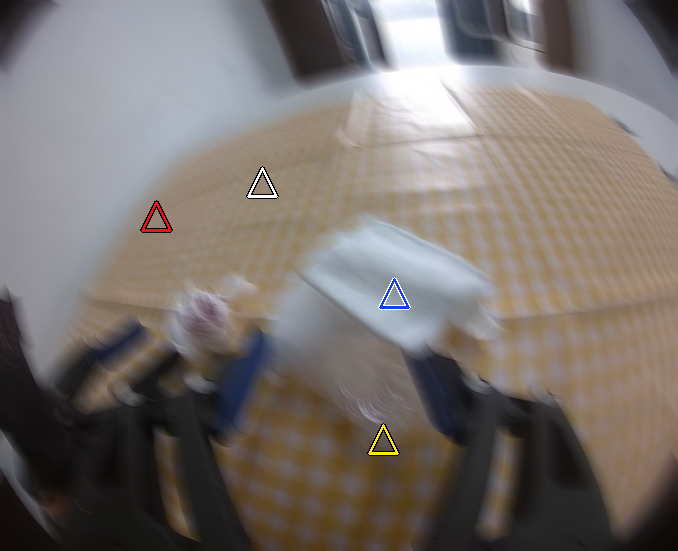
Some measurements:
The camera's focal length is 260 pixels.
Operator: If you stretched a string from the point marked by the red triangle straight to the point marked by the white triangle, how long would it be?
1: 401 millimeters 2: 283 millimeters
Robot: 2
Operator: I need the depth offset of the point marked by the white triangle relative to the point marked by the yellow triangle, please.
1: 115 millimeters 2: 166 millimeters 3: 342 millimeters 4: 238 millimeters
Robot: 4
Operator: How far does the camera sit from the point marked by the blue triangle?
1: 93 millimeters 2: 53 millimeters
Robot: 1
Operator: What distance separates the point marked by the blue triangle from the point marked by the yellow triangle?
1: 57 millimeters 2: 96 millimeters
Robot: 2
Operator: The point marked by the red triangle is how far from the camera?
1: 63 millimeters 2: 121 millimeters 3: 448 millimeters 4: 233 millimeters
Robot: 3
